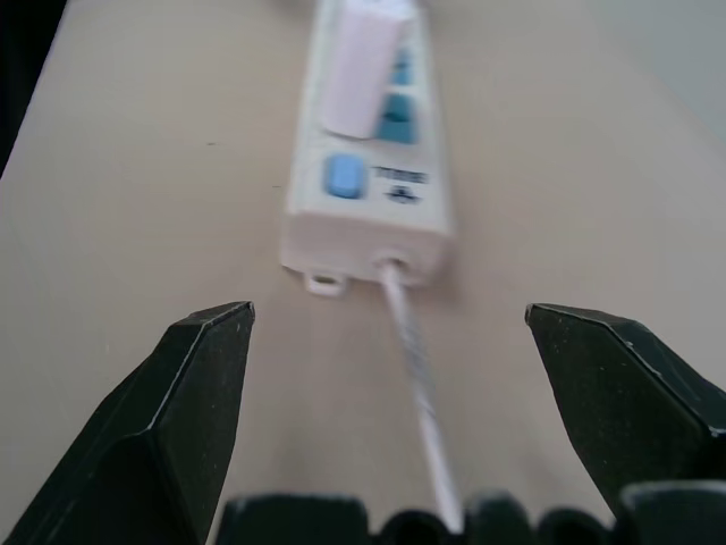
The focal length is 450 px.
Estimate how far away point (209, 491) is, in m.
0.07
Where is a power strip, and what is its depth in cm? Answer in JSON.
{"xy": [369, 203], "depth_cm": 15.8}
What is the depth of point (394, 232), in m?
0.16
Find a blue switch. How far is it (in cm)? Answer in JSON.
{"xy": [346, 178], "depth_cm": 15.8}
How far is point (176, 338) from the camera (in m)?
0.07
